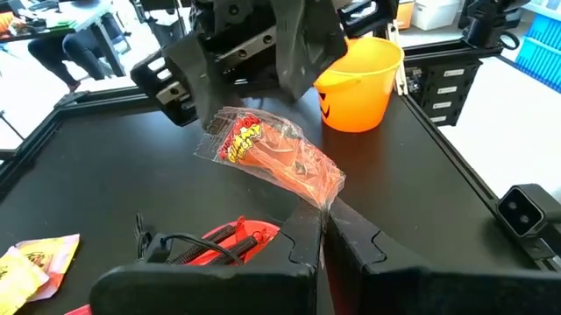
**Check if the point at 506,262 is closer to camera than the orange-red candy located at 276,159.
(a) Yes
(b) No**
b

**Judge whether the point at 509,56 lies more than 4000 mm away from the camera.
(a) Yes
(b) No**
b

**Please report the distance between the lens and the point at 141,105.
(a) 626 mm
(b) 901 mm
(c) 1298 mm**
a

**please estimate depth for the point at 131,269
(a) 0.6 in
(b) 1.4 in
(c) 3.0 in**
b

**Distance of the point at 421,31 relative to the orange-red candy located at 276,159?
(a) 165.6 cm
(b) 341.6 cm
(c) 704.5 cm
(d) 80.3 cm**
b

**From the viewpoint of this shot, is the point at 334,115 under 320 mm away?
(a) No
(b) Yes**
a

